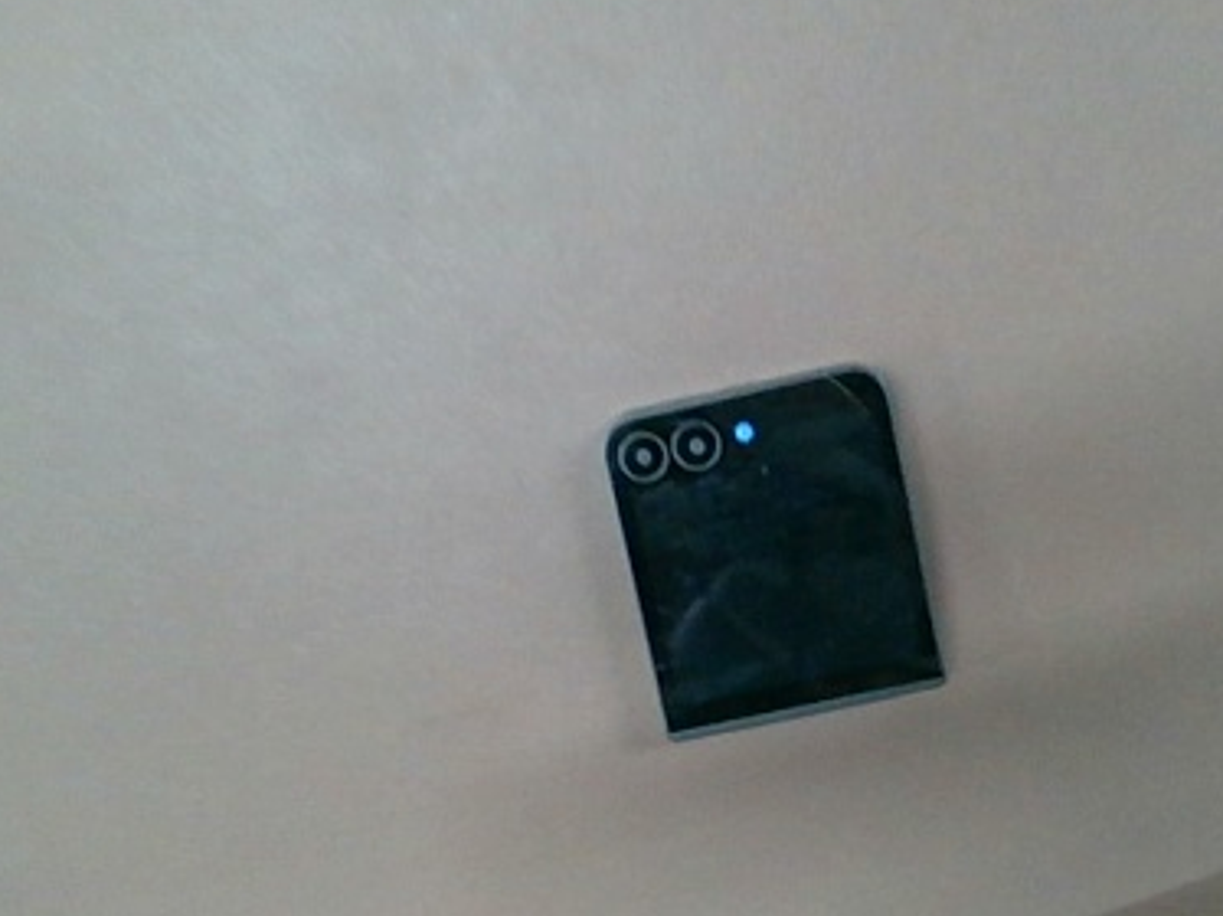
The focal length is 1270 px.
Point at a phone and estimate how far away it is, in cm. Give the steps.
Pixel: (773, 554)
Endpoints: (740, 392), (805, 710)
Size in the image = √((805 − 740)² + (710 − 392)²) = 325 px
Physical size ≈ 8.2 cm
Distance from the camera = focal length × physical size ÷ size in the image = 1270 × 8.2 ÷ 325 = 32.0 cm
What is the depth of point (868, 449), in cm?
30.9
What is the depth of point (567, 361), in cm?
31.5
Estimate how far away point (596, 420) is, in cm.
31.7
